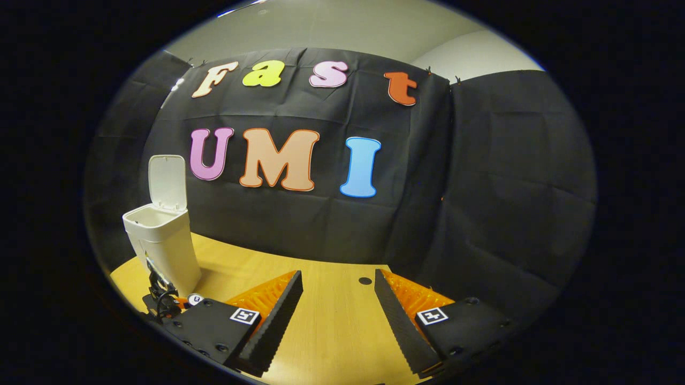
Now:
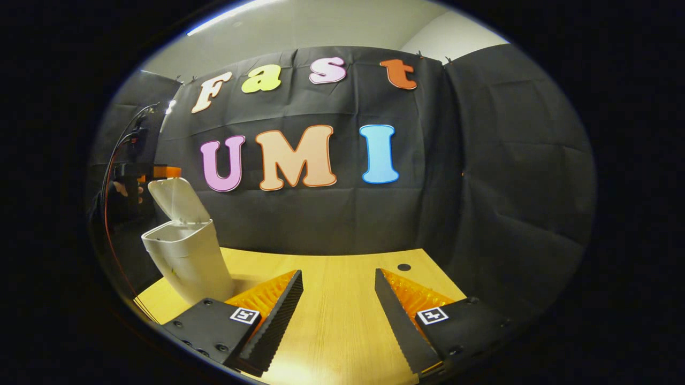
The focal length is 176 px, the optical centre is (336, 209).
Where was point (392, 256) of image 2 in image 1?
[357, 268]
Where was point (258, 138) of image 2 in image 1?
[246, 133]
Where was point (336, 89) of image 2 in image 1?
[333, 95]
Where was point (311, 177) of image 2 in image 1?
[289, 180]
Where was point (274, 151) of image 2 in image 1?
[258, 149]
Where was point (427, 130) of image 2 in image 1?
[415, 150]
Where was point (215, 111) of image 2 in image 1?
[213, 99]
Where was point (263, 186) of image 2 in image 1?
[243, 181]
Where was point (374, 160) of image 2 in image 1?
[354, 173]
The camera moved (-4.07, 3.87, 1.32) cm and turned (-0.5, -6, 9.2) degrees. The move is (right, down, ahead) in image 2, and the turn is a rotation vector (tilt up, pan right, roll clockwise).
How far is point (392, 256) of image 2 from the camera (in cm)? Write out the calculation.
Match in image 1: (357, 268)
Lens distortion: too large to triangulate
Depth by eye ≈ 75.2 cm
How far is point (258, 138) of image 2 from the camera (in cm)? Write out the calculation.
Match in image 1: (246, 133)
Lens distortion: too large to triangulate
Depth by eye ≈ 70.5 cm
